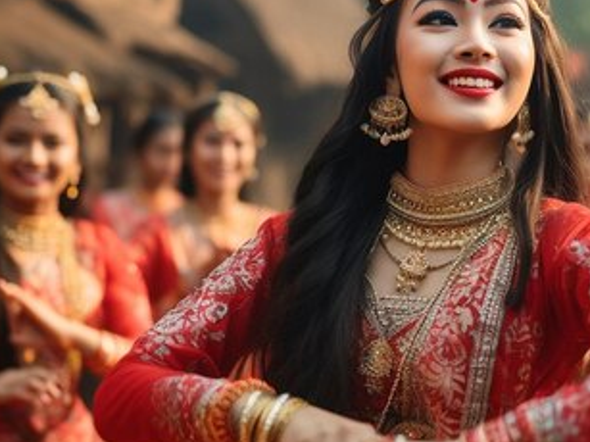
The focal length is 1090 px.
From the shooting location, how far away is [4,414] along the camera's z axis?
3.13 metres

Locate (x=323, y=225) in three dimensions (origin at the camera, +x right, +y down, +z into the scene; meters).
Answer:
(0.06, 0.01, 2.16)

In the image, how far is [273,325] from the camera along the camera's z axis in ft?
6.76

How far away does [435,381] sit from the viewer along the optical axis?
1.91 meters

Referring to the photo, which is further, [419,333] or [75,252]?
[75,252]

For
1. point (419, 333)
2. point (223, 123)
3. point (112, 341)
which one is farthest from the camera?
point (223, 123)

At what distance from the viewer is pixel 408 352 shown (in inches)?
77.0

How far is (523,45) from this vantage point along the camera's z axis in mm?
2034

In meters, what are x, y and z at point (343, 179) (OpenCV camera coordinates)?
(0.10, -0.09, 2.28)

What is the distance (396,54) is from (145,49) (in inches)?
425

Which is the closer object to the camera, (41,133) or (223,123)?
(41,133)

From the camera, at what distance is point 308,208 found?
2.22 metres

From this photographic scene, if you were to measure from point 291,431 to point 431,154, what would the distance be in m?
0.71

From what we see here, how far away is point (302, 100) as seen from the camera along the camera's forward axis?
16.7 m

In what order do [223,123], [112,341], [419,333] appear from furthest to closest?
1. [223,123]
2. [112,341]
3. [419,333]

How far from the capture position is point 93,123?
363 centimetres

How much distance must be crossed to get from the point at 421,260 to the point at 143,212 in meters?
4.21

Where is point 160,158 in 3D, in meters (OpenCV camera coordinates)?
(-0.74, -0.35, 6.16)

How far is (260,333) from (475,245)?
0.45 metres

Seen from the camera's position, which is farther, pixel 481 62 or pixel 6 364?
pixel 6 364

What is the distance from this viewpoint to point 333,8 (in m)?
17.3

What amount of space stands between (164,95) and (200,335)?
385 inches

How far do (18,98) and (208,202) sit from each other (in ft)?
5.85
